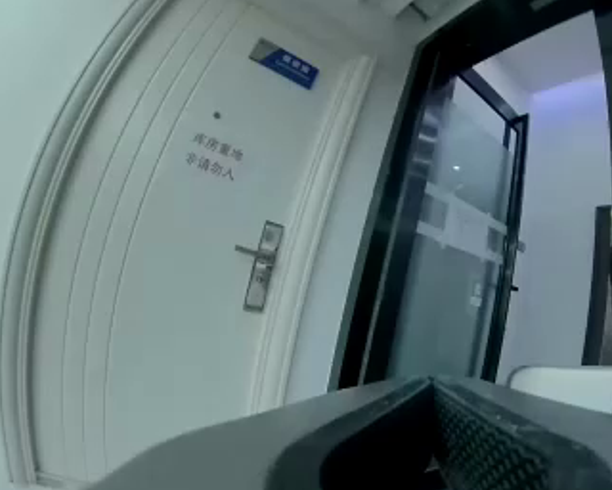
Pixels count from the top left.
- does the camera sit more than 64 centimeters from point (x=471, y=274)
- Yes.
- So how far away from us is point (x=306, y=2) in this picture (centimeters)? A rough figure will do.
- 116 centimeters.
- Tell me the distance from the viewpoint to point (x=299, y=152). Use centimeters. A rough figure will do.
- 119 centimeters.
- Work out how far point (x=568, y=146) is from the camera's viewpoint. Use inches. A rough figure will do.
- 101 inches.
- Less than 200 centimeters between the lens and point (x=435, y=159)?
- Yes.
